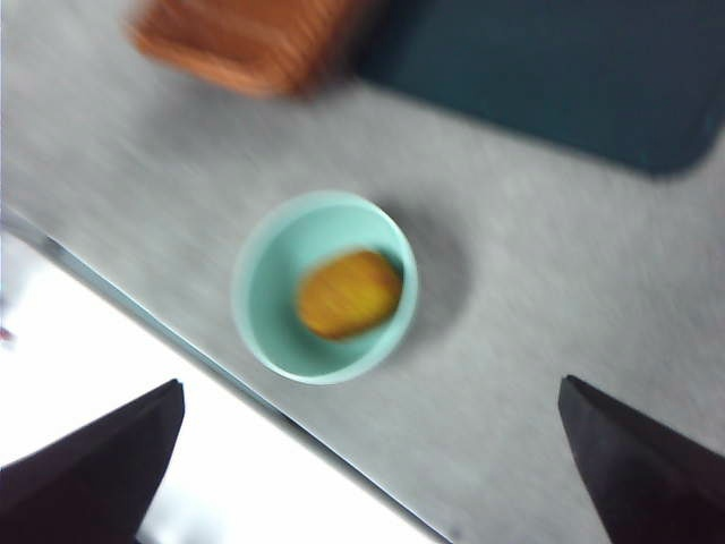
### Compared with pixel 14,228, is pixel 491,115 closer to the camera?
yes

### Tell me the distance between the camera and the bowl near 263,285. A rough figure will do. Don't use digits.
thirty-four centimetres

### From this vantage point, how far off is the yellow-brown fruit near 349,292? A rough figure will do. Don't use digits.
thirty-two centimetres

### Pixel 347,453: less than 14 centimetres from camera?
no

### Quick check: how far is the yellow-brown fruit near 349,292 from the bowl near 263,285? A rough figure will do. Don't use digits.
seven centimetres

